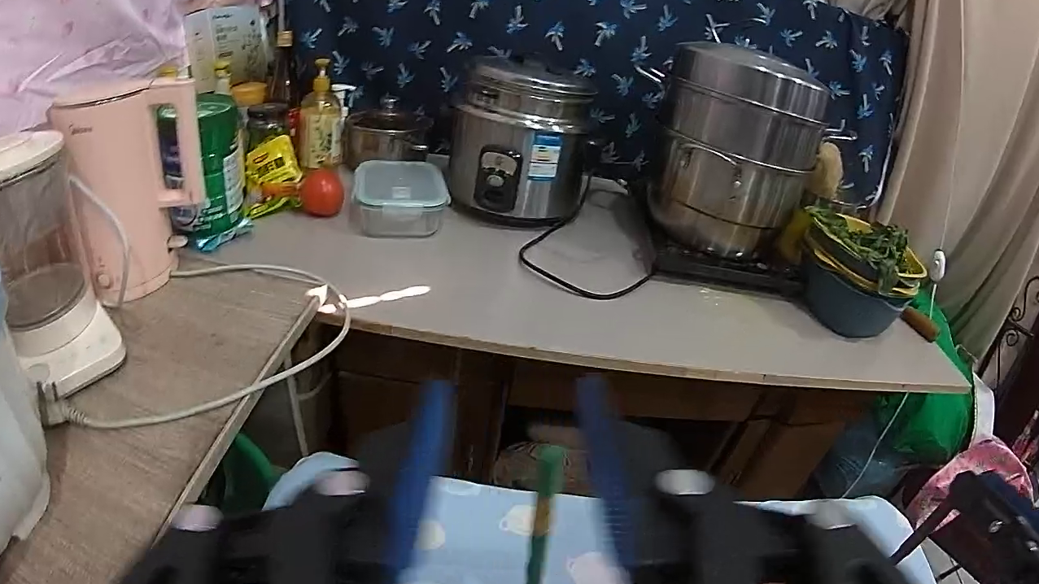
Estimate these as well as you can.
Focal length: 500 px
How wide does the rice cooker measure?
23.3 centimetres.
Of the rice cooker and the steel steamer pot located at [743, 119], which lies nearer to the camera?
The steel steamer pot.
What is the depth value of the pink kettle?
37.6 centimetres.
